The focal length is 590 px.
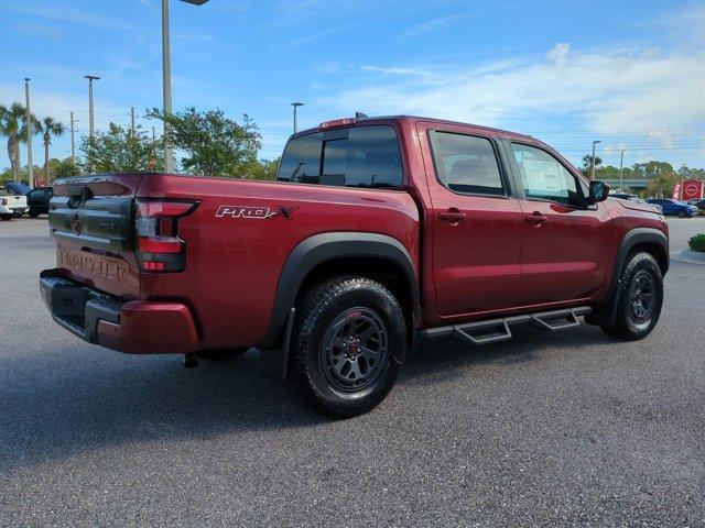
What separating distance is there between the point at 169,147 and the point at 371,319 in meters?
11.3

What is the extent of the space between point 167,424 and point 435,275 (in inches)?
79.6

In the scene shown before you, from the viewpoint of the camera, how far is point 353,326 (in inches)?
149

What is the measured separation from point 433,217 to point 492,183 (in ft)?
2.77

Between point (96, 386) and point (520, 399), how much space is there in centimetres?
308

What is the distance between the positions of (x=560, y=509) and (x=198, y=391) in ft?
8.58

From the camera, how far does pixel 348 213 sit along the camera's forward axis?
370cm

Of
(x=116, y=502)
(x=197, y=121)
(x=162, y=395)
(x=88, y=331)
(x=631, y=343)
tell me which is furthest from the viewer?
(x=197, y=121)

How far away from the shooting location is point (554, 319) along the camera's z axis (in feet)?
16.8

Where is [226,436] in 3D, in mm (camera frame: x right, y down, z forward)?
(-755, 1031, 3555)

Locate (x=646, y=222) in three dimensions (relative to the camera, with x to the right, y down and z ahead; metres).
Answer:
(2.90, -0.41, 5.87)

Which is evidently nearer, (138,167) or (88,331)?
(88,331)

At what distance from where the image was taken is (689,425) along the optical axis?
3.74 metres

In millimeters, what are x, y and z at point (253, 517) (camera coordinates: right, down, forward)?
(-443, 1142, 2672)

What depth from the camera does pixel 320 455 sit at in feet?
10.8

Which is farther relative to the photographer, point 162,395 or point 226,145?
point 226,145

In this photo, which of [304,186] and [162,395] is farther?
[162,395]

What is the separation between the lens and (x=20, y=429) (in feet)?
11.8

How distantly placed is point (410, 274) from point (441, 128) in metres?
1.23

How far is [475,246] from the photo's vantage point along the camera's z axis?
438 cm

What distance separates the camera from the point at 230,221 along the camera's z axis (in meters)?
3.21

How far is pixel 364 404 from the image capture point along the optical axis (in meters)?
3.85

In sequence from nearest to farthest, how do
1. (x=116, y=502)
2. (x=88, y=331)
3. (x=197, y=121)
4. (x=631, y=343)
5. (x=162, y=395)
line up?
1. (x=116, y=502)
2. (x=88, y=331)
3. (x=162, y=395)
4. (x=631, y=343)
5. (x=197, y=121)
